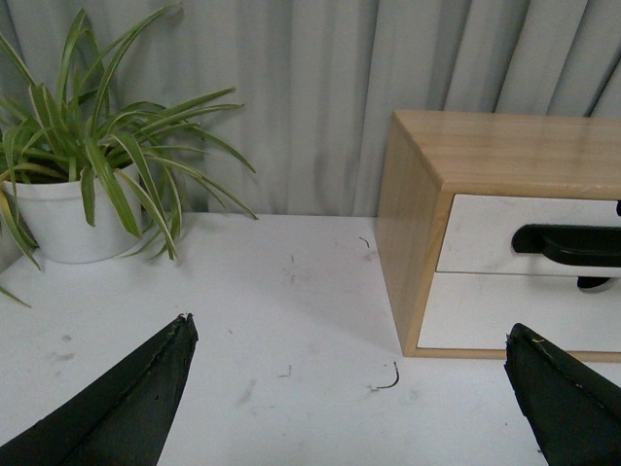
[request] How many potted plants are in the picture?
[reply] Just one
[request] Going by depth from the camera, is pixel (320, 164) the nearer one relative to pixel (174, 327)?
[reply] No.
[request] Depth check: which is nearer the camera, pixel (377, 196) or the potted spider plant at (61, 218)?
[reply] potted spider plant at (61, 218)
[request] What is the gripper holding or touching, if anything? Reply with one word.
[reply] Nothing
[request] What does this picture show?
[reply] A white, marked surface holds a leafy green plant in a white pot on the left and a wooden cabinet with white drawer fronts on the right, with grey curtains behind and two dark gripper fingers in front.
